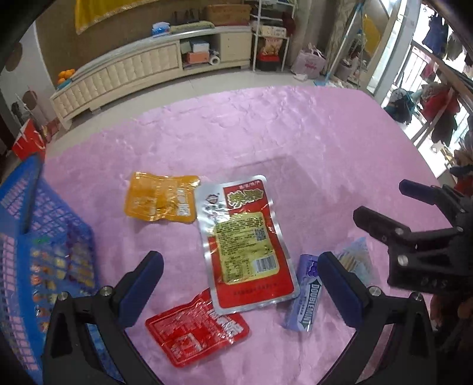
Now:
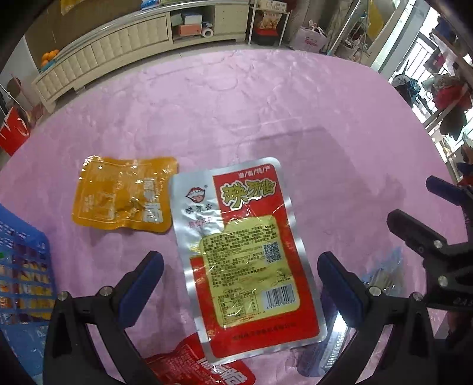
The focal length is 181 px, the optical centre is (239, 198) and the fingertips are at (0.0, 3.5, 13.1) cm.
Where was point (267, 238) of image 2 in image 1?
[257, 225]
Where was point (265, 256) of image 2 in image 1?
[255, 236]
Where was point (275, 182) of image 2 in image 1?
[263, 191]
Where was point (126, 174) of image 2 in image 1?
[164, 185]
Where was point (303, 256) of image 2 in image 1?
[281, 237]
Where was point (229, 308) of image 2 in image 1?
[231, 270]
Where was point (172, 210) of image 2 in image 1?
[196, 208]
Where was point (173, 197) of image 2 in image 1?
[197, 200]
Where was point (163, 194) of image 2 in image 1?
[190, 198]
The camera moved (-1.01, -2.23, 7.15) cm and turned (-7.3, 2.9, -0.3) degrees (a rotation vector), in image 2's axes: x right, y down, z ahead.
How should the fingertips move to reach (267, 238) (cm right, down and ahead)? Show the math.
In image 1: (257, 225)
Lens distortion: small
With the camera's turn undone = (257, 225) rotated by (7.3, -2.9, 0.3) degrees = (248, 202)
Disparity in y = 202 - 238 = -36 px
Pixels from centre = 202 - 198 = 4 px
Depth = (focal length · move down - pixels from centre · move ahead) / disparity = (181 · (-2.23) - 4 · 7.15) / (-36) = (-403.63 - 28.6) / (-36) = -432.23 / (-36) = 12.0 cm
Right of the camera ≈ 1.9 cm
Down from the camera ≈ 2.8 cm
Offset = (right, down, depth) - fingertips = (1.9, 2.8, 12.0) - (0.0, 3.5, 13.1) = (1.9, -0.7, -1.1) cm
Is that point where the fingertips would close? yes
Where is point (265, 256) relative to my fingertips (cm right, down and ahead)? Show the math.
In image 1: (255, 236)
Lens distortion: small
With the camera's turn undone = (255, 236) rotated by (7.3, -2.9, 0.3) degrees = (245, 212)
Disparity in y = 212 - 256 = -44 px
Pixels from centre = 212 - 198 = 14 px
Depth = (focal length · move down - pixels from centre · move ahead) / disparity = (181 · (-2.23) - 14 · 7.15) / (-44) = (-403.63 - 100.1) / (-44) = -503.73 / (-44) = 11.4 cm
Right of the camera ≈ 1.7 cm
Down from the camera ≈ 3.9 cm
Offset = (right, down, depth) - fingertips = (1.7, 3.9, 11.4) - (0.0, 3.5, 13.1) = (1.7, 0.4, -1.7) cm
Is that point where the fingertips would close? yes
